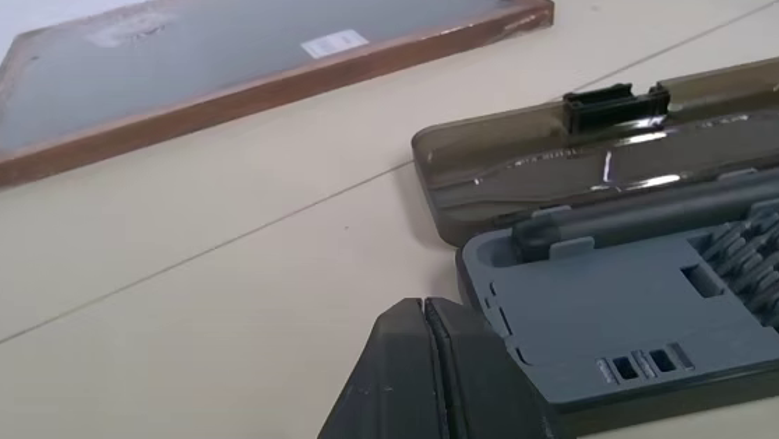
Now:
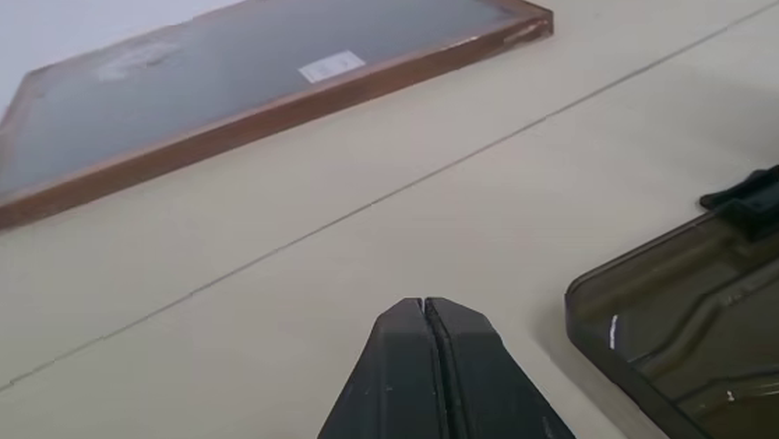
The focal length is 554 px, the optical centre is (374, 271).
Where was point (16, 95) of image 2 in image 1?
[7, 56]
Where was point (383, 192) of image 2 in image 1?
[387, 165]
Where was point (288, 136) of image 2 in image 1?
[290, 109]
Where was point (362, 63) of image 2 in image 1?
[365, 42]
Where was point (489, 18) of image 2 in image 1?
[491, 5]
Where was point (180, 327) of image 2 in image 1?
[187, 286]
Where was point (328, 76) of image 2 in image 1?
[331, 52]
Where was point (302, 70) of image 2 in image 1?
[304, 45]
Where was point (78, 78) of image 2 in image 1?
[73, 43]
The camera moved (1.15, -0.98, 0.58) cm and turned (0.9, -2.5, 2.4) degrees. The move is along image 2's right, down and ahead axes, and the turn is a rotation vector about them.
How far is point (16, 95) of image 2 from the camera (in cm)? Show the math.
In image 1: (7, 56)
Lens distortion: too large to triangulate
Estimated depth: about 44.6 cm
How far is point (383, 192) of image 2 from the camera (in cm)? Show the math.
In image 1: (387, 165)
Lens distortion: small
With the camera's turn undone = (387, 165) rotated by (-0.9, 2.5, -2.4) degrees = (407, 173)
Shift in x = 407 - 383 = 24 px
Pixels from centre = 407 - 374 = 33 px
Depth = (focal length * move right - pixels from centre * move ahead) / shift = (554 * 1.15 - 33 * 0.58) / 24 = (637.1 - 19.14) / 24 = 617.96 / 24 = 25.7 cm
